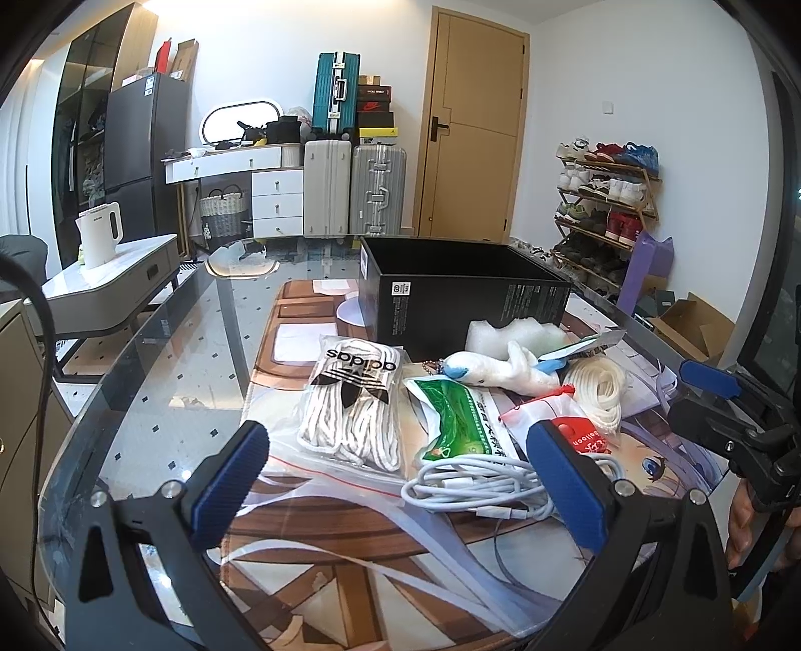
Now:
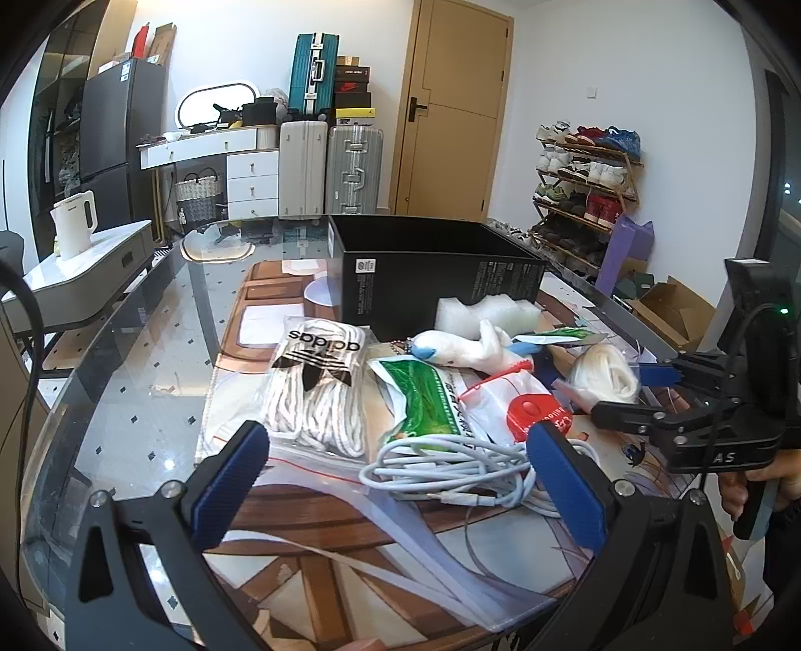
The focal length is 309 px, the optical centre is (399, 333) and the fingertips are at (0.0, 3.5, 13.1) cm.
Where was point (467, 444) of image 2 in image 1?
[499, 462]
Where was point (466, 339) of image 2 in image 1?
[496, 359]
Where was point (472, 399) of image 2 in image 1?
[511, 419]
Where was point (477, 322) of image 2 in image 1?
[506, 343]
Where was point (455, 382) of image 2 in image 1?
[486, 401]
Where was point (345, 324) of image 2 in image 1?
[380, 344]
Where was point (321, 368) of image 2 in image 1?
[359, 386]
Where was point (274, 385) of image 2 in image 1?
[313, 402]
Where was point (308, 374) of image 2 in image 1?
[347, 391]
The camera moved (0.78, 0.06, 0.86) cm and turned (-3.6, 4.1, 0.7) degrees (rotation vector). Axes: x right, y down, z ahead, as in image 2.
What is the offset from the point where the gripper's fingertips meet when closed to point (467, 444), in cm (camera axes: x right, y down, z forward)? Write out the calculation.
In image 1: (499, 462)
Lens distortion: too large to triangulate
Estimated depth ~ 13.5 cm
Right of the camera ~ 3.2 cm
Down from the camera ~ 5.2 cm
Offset = (right, down, depth) - fingertips = (3.2, 5.2, 13.5) - (0.0, 3.5, 13.1) = (3.2, 1.7, 0.4) cm
Between the fingers? maybe
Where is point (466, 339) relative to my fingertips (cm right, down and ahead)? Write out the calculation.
In image 1: (496, 359)
Lens distortion: small
Without the rotation = (496, 359) rotated by (3.6, -4.1, -0.7) degrees = (472, 338)
Disparity in x = 472 - 466 = 6 px, too small to triangulate
Estimated depth ~ 21.1 cm
Right of the camera ~ 4.7 cm
Down from the camera ~ 0.5 cm
Offset = (right, down, depth) - fingertips = (4.7, 0.5, 21.1) - (0.0, 3.5, 13.1) = (4.7, -3.0, 8.0) cm
Between the fingers? no
